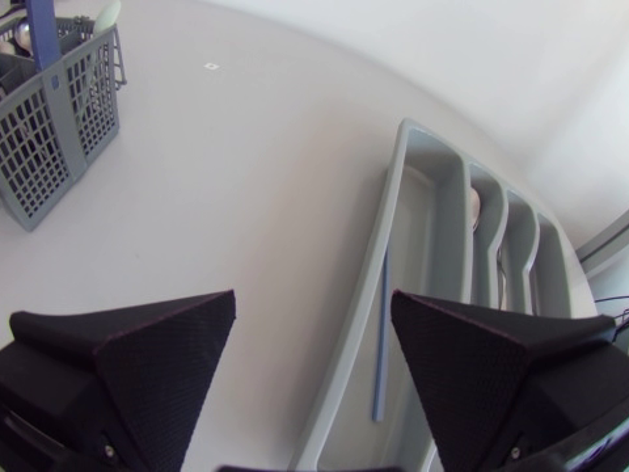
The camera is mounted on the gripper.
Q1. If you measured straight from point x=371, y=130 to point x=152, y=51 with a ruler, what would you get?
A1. roughly 34.9 centimetres

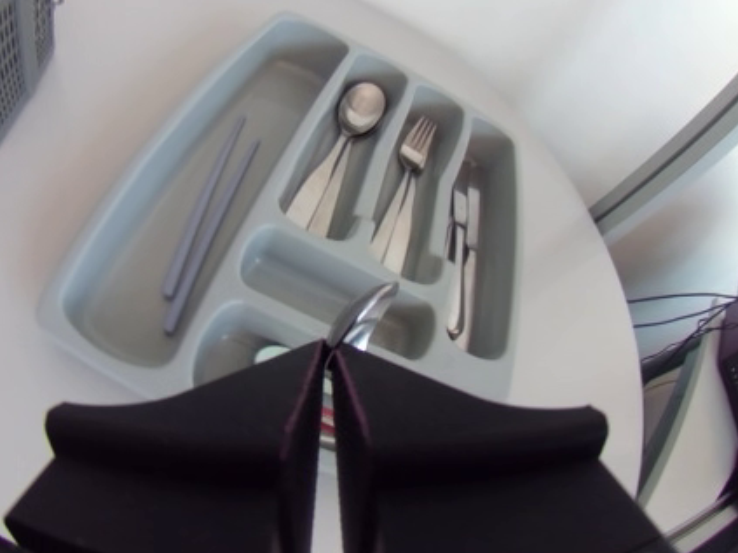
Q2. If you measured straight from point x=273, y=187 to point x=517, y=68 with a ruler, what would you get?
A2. roughly 57.4 centimetres

